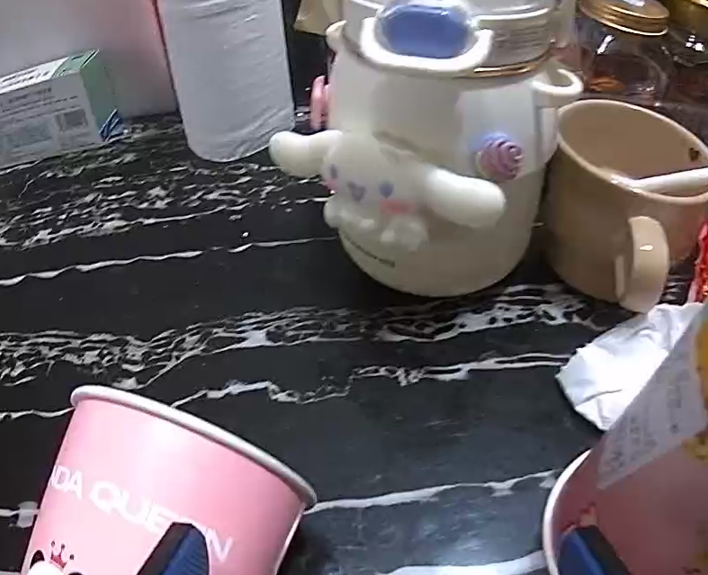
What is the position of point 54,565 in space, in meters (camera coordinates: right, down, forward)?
(-0.084, 0.072, 0.121)

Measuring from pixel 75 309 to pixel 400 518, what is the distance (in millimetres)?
218

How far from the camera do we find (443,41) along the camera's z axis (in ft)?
0.548

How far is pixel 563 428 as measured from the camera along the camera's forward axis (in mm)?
225

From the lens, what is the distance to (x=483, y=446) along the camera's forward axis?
222mm

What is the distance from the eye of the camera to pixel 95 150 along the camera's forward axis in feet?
1.370

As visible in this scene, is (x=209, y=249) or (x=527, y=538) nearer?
(x=527, y=538)

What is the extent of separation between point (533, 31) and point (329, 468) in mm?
191

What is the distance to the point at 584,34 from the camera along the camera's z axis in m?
0.324

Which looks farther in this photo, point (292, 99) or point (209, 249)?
point (292, 99)

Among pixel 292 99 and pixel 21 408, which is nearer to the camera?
pixel 21 408

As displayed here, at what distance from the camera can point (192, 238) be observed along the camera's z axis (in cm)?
32.6

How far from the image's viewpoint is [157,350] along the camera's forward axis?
10.57 inches

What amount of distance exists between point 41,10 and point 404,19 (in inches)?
14.28

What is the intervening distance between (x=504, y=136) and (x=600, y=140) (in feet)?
0.376

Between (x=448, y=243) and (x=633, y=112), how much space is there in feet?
0.472

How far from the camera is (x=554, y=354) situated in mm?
253

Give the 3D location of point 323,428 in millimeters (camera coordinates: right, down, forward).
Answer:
(-13, 61, 233)

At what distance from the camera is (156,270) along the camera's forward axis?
310mm

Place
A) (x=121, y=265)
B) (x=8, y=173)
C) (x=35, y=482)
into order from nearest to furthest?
(x=35, y=482)
(x=121, y=265)
(x=8, y=173)

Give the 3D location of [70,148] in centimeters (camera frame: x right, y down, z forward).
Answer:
(-24.0, -12.6, 41.8)

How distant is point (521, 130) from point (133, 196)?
27.1 centimetres

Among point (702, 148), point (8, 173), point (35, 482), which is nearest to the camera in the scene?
point (35, 482)
